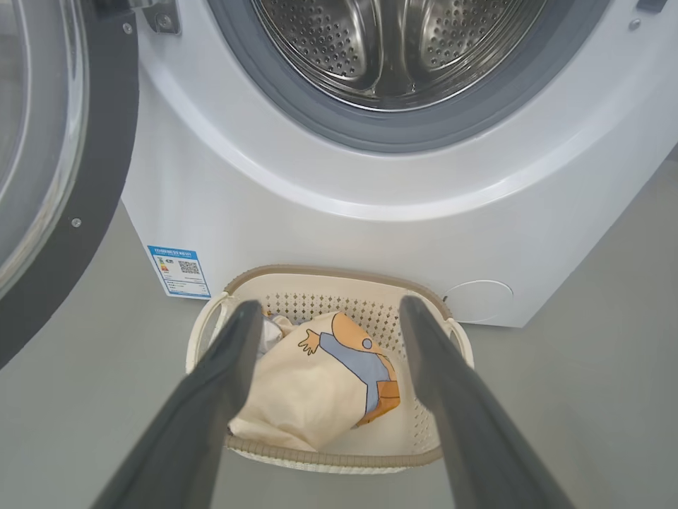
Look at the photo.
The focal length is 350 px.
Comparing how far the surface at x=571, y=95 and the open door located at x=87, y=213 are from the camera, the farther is the surface at x=571, y=95.
